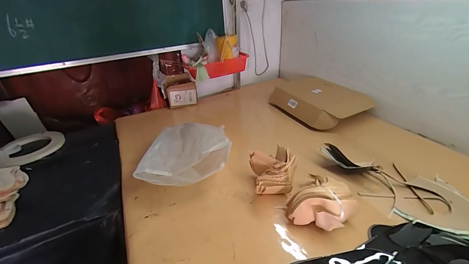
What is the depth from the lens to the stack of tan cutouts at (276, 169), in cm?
64.5
